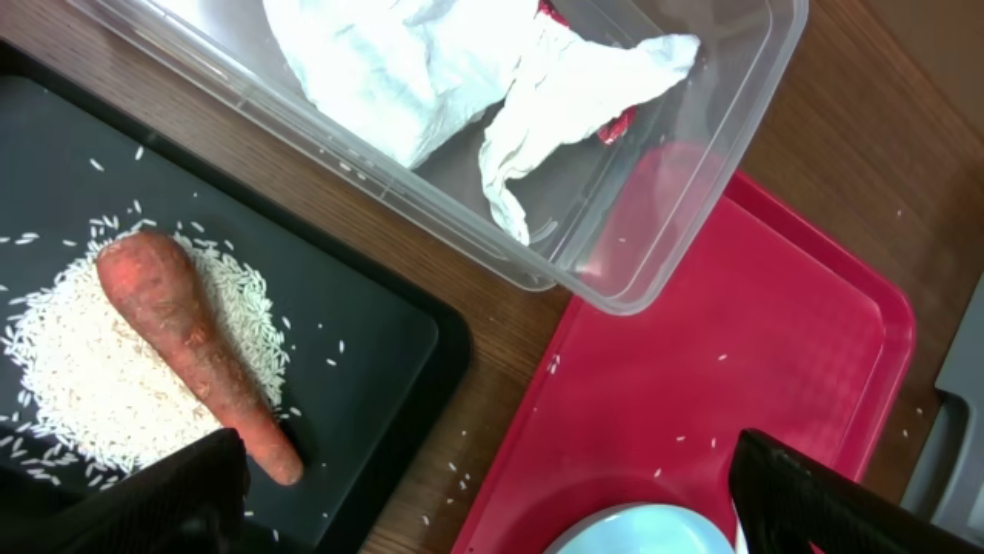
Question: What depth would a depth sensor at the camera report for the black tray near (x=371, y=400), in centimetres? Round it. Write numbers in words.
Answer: twenty-nine centimetres

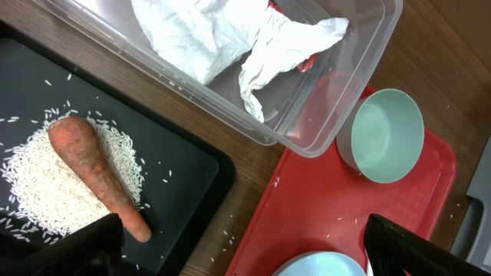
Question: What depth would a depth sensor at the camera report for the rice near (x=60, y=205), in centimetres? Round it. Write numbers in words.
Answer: twenty-five centimetres

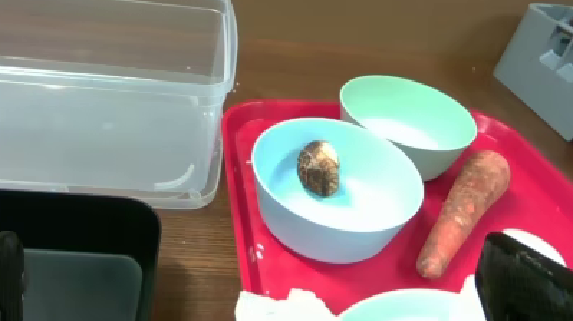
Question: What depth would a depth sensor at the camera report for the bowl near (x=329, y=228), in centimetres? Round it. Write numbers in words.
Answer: twenty-seven centimetres

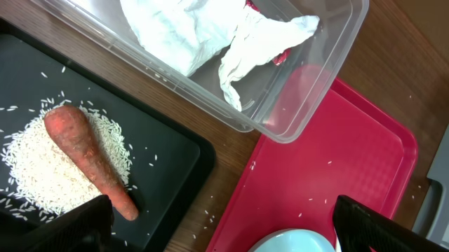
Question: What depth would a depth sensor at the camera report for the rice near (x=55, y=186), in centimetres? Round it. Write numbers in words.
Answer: twenty-five centimetres

